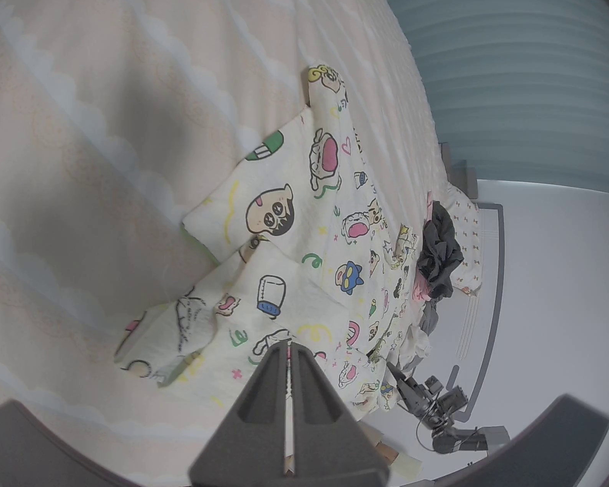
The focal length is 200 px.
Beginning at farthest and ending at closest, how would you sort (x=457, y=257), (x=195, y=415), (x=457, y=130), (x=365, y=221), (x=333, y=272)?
(x=457, y=130) > (x=457, y=257) > (x=365, y=221) > (x=333, y=272) > (x=195, y=415)

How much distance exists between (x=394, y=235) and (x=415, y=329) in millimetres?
494

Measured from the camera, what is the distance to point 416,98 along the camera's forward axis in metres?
0.604

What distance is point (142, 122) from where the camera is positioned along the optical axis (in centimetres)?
8.3

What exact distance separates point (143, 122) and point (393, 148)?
16.78 inches

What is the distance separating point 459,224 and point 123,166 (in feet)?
4.972

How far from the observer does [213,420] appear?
13.1 cm

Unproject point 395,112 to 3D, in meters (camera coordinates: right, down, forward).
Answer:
(0.214, -0.299, 0.391)

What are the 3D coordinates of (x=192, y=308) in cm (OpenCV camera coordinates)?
(-6.8, 4.0, 10.7)

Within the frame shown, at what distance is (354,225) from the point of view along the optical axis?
25.7 cm

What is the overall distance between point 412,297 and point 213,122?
748 mm

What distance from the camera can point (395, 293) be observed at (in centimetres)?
42.1

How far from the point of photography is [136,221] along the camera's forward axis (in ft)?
0.295

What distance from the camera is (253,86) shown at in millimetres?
134

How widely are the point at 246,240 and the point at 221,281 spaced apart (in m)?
0.035

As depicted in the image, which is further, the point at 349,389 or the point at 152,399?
the point at 349,389

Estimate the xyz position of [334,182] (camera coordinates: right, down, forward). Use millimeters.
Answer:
(26, -52, 165)

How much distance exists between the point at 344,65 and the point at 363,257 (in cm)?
28.2

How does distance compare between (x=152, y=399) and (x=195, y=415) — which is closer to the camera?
(x=152, y=399)

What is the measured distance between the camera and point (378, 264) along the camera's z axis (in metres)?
0.343

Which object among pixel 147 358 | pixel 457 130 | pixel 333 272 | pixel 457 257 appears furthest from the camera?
pixel 457 130

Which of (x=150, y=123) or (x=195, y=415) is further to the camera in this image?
(x=195, y=415)

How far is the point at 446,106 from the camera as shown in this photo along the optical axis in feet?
3.449
